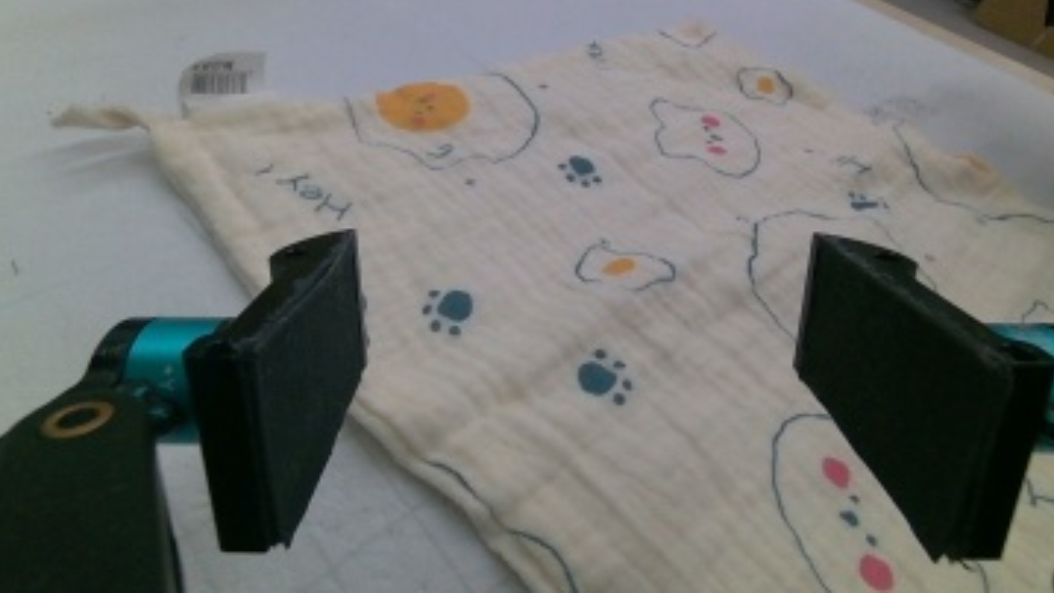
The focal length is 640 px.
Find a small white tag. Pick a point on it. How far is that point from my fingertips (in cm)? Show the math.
Where the fingertips would meet: at (574, 283), depth ≈ 11.4 cm
Small white tag: at (221, 74), depth ≈ 24.7 cm
Ahead = object depth - fingertip depth = 24.7 - 11.4 = 13.3 cm
Right of the fingertips ≈ -12.6 cm
Down from the fingertips ≈ -7.2 cm
Straight-line distance = √(ahead² + right² + down²) = √(13.3² + (-12.6)² + (-7.2)²) = 19.7 cm
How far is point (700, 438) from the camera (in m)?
0.169
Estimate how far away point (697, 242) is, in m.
0.229
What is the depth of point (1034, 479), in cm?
18.0
